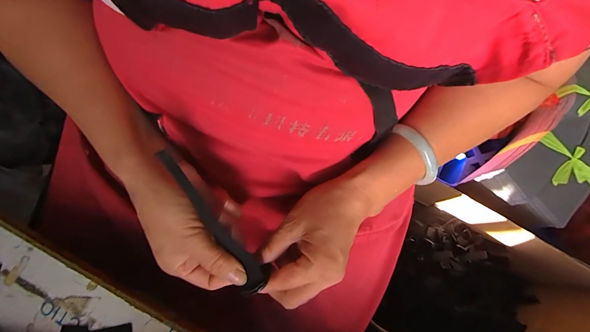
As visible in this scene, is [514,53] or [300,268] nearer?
[514,53]

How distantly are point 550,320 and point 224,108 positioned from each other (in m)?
0.950

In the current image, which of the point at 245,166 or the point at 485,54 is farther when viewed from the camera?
the point at 245,166

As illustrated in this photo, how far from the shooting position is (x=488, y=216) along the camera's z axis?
69.2cm

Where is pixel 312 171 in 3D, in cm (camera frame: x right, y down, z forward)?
(1.7, 0.5, 27.9)

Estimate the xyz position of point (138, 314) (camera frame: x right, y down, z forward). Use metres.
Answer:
(-0.150, 0.142, 0.275)

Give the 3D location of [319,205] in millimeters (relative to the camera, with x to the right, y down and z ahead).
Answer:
(22, 35, 257)

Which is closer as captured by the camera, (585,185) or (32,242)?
(32,242)

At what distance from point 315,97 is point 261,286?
0.165 m

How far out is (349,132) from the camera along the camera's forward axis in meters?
0.256

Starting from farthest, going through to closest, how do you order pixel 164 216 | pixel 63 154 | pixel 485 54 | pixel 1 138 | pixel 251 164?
1. pixel 1 138
2. pixel 63 154
3. pixel 251 164
4. pixel 164 216
5. pixel 485 54

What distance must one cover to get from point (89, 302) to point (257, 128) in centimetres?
23.4

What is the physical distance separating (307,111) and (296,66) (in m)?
0.038

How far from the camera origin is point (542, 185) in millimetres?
757

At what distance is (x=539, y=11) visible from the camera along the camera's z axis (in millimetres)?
146

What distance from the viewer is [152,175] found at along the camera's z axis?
230 mm

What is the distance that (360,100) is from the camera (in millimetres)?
233

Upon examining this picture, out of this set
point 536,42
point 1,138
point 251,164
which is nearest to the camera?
point 536,42

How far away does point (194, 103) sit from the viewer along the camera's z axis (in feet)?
0.773

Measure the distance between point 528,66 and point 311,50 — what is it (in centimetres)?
12.8

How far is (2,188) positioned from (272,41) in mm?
623

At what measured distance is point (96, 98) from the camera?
0.841ft

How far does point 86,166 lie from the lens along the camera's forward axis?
1.061 ft
